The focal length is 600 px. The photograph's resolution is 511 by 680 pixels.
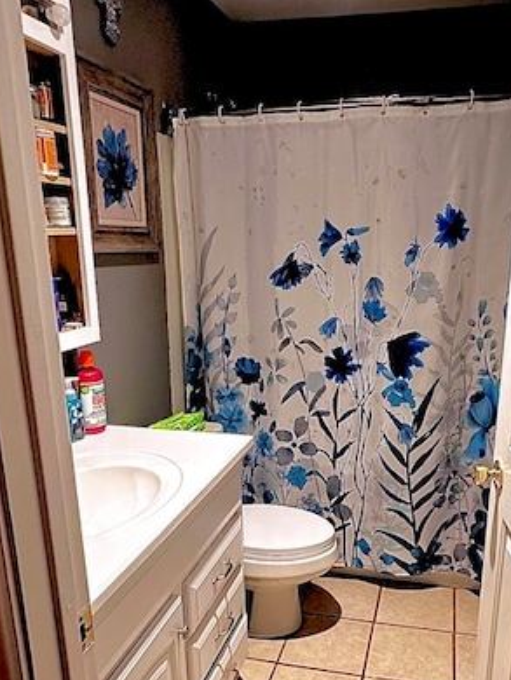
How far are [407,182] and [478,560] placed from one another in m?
1.49

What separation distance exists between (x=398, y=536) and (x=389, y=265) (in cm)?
109

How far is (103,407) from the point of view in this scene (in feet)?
5.95

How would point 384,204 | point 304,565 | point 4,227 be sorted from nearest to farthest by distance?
1. point 4,227
2. point 304,565
3. point 384,204

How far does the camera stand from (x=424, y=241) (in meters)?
2.24

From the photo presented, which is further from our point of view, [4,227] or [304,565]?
[304,565]

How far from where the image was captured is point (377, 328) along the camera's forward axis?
231 centimetres

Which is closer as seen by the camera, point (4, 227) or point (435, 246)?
point (4, 227)

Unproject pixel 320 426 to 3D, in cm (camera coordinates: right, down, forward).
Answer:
(28, 36, 242)

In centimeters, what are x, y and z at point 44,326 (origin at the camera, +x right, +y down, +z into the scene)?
(-23, -1, 70)

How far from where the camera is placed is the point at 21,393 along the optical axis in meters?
0.66

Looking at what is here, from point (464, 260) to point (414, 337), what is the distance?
0.34 metres

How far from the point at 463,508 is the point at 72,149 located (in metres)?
1.83

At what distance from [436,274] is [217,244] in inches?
34.3

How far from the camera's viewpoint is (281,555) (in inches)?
75.8

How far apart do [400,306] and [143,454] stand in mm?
1162

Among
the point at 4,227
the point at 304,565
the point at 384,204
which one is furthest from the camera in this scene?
the point at 384,204

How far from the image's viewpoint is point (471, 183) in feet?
7.17

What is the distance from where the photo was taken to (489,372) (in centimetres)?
220

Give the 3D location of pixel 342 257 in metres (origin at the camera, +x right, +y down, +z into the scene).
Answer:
(0.35, -0.30, 2.34)

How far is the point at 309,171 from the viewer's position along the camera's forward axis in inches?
93.0

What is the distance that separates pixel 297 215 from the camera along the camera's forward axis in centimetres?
239
